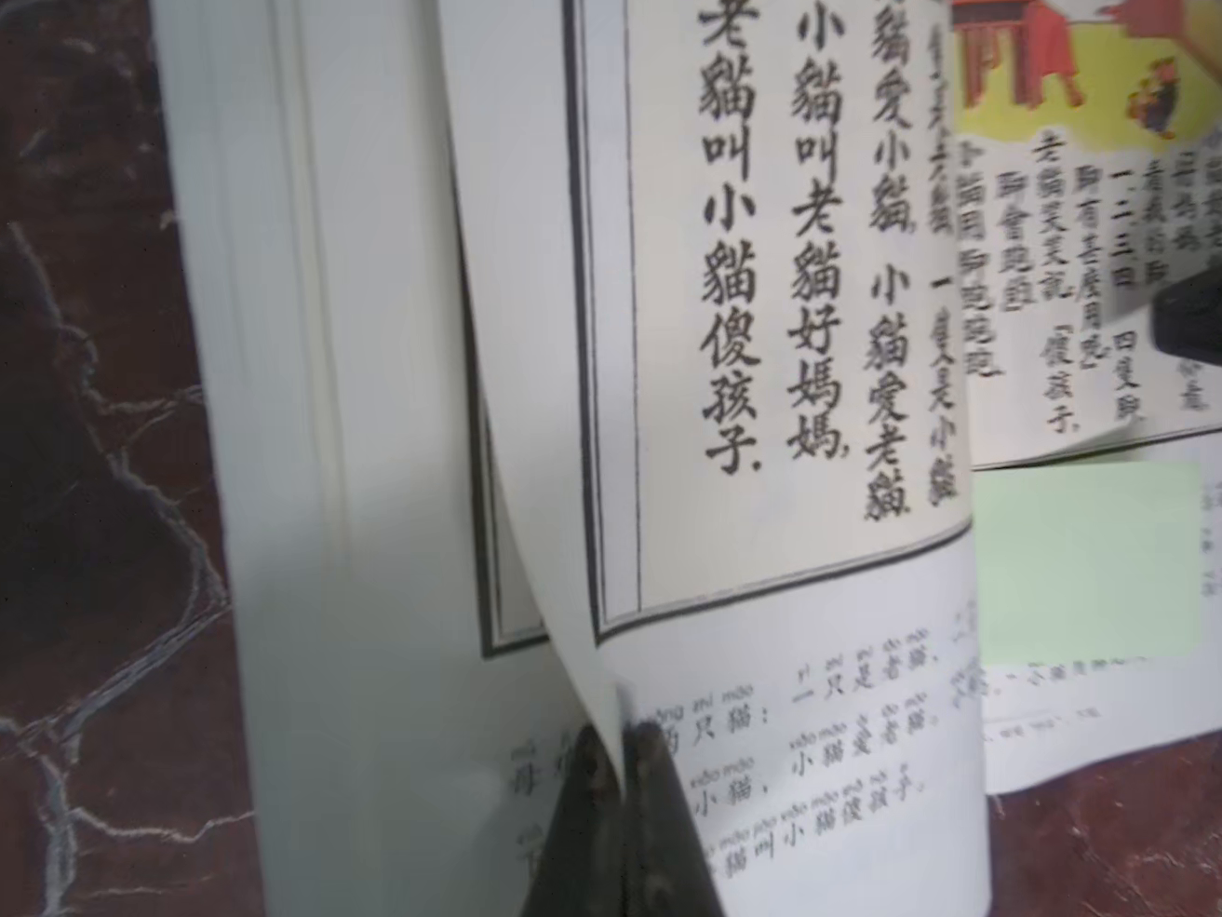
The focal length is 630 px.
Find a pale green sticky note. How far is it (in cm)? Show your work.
Position in the image: (1087, 532)
Endpoints: (1086, 463), (1092, 659)
Span in the image = √((1092 - 1086)² + (659 - 463)²) = 196 px
True span ≈ 5.7 cm
Distance from the camera = focal length · true span / span in the image = 630 · 5.7 / 196 = 18.3 cm
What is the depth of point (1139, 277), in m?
0.179
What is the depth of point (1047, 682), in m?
0.185
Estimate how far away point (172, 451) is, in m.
0.150
